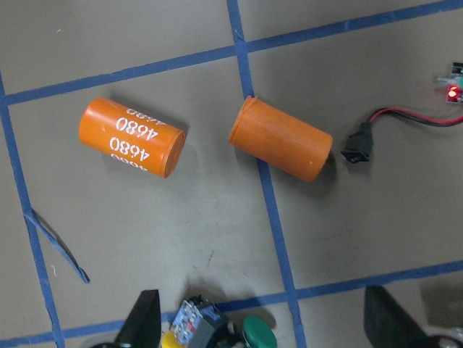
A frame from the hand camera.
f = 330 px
From the plain orange cylinder at (277, 138), which vertical direction in the image leads to the green button at (259, 336)? Say up or down. Format: JSON -> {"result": "down"}
Gripper needs to line up with the plain orange cylinder at (277, 138). Right or left? Format: JSON -> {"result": "right"}
Based on the image, should the gripper go left or right to approach the green button at (259, 336)? Format: JSON -> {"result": "right"}
